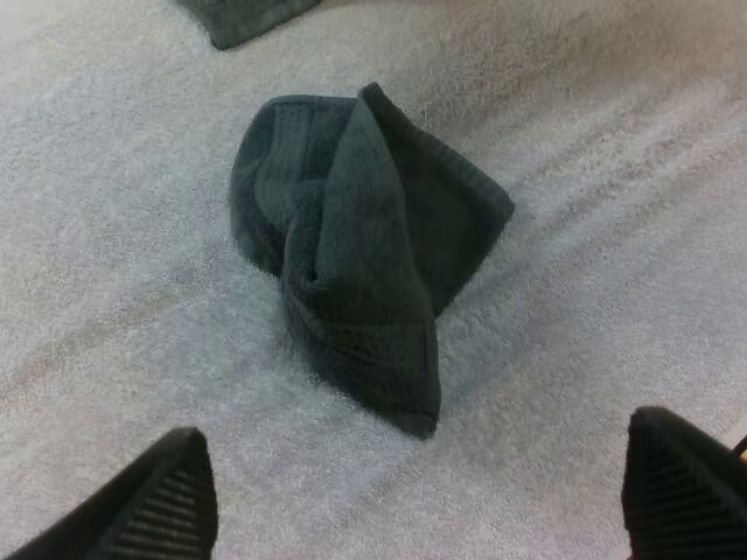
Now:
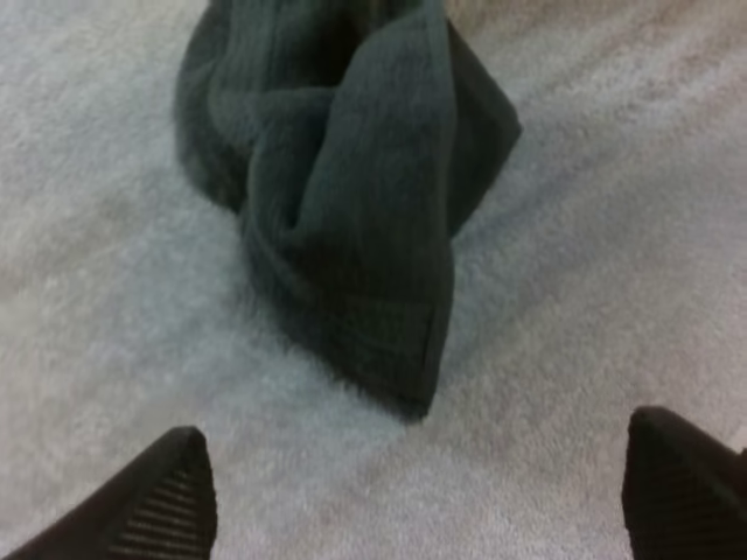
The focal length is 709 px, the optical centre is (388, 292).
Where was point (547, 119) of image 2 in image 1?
[540, 197]
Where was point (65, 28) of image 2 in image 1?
[146, 130]
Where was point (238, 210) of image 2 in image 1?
[279, 274]
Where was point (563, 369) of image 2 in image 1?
[547, 404]
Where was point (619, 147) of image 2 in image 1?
[600, 219]
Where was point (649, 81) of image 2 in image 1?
[627, 163]
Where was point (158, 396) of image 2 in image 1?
[213, 422]
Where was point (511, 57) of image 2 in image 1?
[510, 146]
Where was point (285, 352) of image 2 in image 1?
[315, 388]
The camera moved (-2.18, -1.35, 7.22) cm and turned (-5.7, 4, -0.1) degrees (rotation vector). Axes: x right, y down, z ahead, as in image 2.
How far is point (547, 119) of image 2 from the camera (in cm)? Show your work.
Match in image 1: (540, 197)
Lens distortion: small
Without the rotation = (540, 197) rotated by (5.7, -4, 0.1) degrees = (491, 126)
Parallax in x = 491 - 547 = -56 px
Pixels from centre = 491 - 388 = 103 px
Depth = (focal length * move right - pixels from centre * move ahead) / parallax = (709 * (-2.18) - 103 * 7.22) / (-56) = (-1545.62 - 743.66) / (-56) = -2289.28 / (-56) = 40.9 cm
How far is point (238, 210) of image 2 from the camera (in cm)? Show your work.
Match in image 1: (279, 274)
Lens distortion: small
Without the rotation = (279, 274) rotated by (5.7, -4, 0.1) degrees = (227, 202)
Parallax in x = 227 - 238 = -11 px
Pixels from centre = 227 - 388 = -161 px
Depth = (focal length * move right - pixels from centre * move ahead) / parallax = (709 * (-2.18) - (-161) * 7.22) / (-11) = (-1545.62 - (-1162.42)) / (-11) = -383.2 / (-11) = 34.8 cm
